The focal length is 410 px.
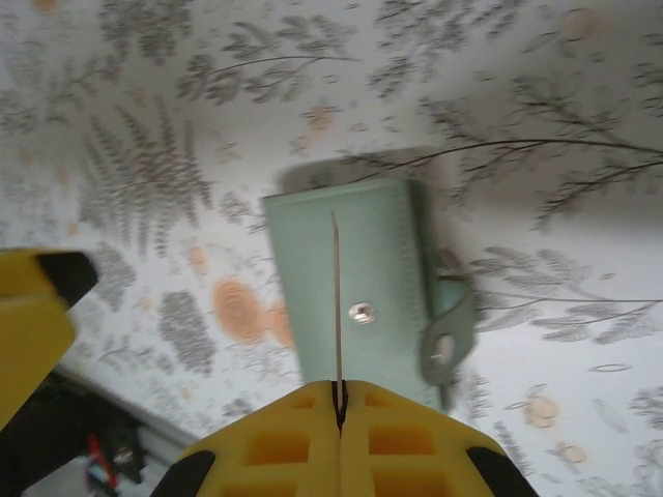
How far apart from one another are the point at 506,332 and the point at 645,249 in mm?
54

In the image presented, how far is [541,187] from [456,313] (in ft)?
0.170

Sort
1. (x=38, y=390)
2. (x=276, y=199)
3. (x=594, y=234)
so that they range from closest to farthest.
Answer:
(x=594, y=234) < (x=276, y=199) < (x=38, y=390)

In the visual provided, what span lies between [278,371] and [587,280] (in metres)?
0.163

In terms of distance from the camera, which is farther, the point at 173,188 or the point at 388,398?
the point at 173,188

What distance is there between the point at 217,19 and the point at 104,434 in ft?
1.217

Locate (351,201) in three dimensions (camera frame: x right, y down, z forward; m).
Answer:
(0.006, -0.018, 0.152)

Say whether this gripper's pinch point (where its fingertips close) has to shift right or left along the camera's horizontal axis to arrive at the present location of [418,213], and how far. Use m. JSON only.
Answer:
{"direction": "right", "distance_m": 0.030}

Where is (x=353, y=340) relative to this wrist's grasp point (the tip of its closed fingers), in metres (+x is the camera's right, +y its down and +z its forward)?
(0.007, 0.003, 0.077)

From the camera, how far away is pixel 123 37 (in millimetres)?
230

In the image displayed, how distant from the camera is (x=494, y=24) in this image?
0.427 ft

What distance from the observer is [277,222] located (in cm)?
17.5

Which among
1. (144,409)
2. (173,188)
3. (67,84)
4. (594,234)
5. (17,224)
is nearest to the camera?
(594,234)

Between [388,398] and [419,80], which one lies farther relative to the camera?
[419,80]

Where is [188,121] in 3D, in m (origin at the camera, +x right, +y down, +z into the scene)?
(-0.080, -0.069, 0.219)

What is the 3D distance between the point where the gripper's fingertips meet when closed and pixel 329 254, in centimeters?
7.8

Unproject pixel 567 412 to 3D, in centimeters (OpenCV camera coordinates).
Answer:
(8.7, 6.1, 15.0)

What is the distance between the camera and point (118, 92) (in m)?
0.245

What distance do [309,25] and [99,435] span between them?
40.3cm

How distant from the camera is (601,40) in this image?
11.7 centimetres

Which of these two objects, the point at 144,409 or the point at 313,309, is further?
the point at 144,409

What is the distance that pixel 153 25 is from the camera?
0.704 feet

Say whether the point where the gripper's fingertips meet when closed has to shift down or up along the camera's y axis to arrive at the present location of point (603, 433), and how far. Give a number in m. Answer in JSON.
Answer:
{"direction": "down", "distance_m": 0.031}

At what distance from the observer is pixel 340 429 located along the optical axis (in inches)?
2.70

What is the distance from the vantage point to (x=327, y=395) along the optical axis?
0.270 feet

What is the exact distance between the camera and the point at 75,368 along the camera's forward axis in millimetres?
396
